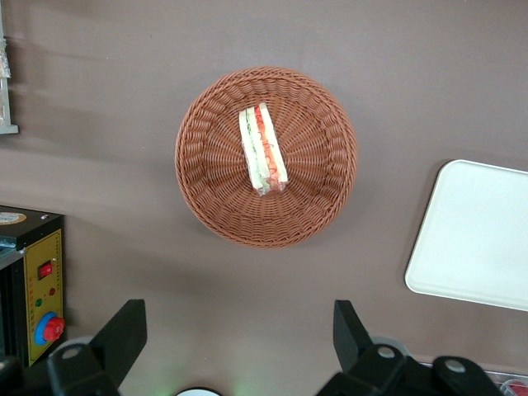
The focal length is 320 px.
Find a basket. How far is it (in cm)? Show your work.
Pixel: (206, 206)
Edges: (175, 157), (357, 157)
Span in the image = 357 − 175 = 182 px
Real span ≈ 29.1 cm
Depth = focal length × real span / span in the image = 320 × 29.1 / 182 = 51.2 cm
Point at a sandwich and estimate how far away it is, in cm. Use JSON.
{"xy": [264, 149], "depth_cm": 46.8}
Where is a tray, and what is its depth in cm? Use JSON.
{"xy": [478, 239], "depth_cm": 60.0}
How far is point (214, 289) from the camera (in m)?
0.639
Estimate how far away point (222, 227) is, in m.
0.553
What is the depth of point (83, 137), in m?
0.562
